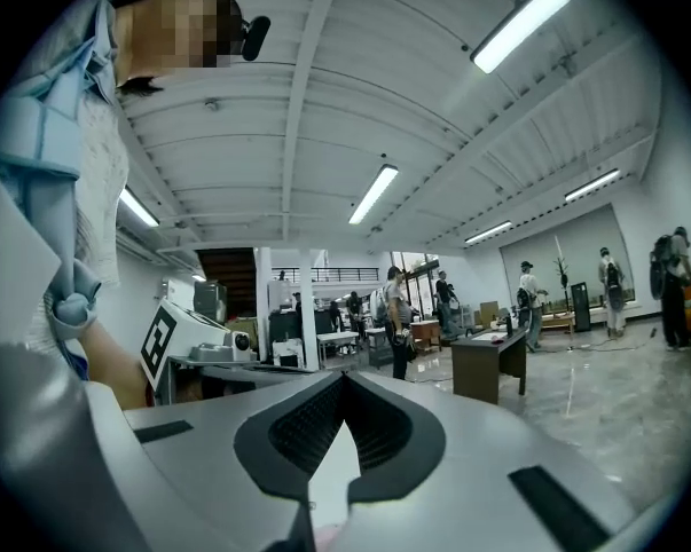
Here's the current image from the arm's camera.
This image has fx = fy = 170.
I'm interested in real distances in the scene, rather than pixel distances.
What is the distance between the spot at x=437, y=165 and the spot at x=269, y=190, measured point to point?
~2.29 m
The spot at x=422, y=353 is how far from the camera?
~3.65 m
For this image, determine the depth of the spot at x=418, y=202.
~2.46 m
